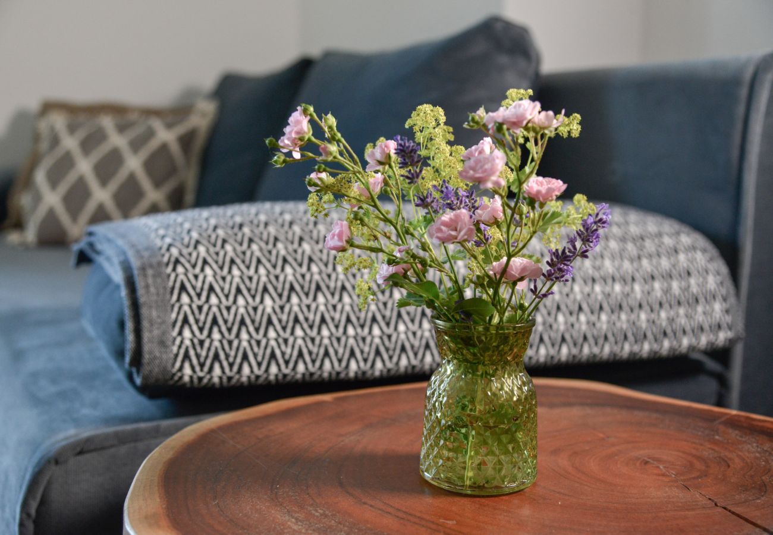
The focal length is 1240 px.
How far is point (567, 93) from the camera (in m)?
1.897
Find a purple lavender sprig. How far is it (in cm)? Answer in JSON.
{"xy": [575, 248], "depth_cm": 97.8}
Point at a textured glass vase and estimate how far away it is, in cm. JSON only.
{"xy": [480, 411], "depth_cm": 98.6}
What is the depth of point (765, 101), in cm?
159.1
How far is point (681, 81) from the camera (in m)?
1.685
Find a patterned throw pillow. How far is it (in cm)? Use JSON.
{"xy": [110, 169], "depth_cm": 247.1}
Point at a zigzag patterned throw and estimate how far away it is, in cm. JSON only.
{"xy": [320, 328], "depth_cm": 131.5}
